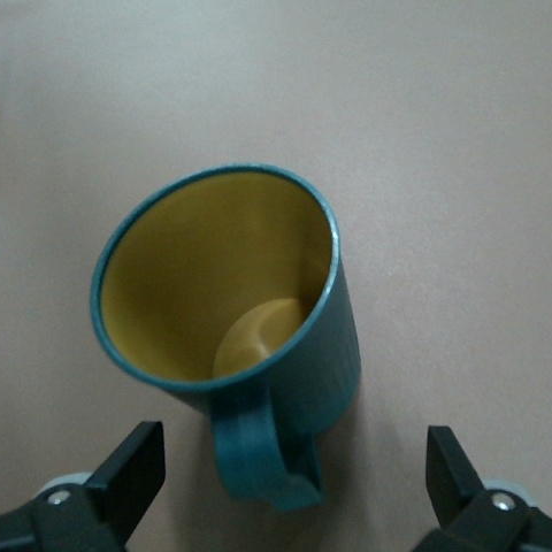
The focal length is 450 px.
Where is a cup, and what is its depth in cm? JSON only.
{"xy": [222, 307], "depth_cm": 21.0}
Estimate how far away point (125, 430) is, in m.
0.217
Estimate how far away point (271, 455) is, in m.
0.116
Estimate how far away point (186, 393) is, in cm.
12.0
